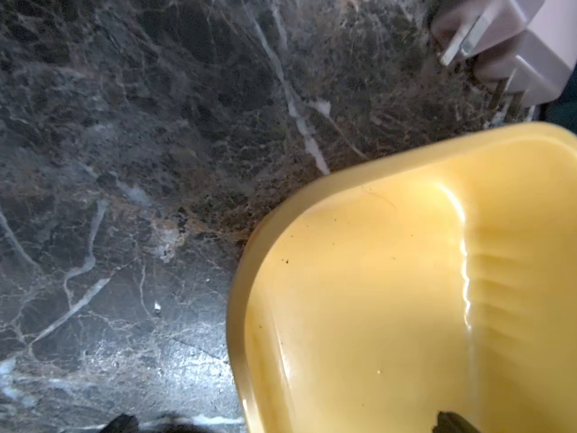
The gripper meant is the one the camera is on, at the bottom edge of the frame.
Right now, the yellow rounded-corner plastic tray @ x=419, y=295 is 0.13 meters from the gripper tips.
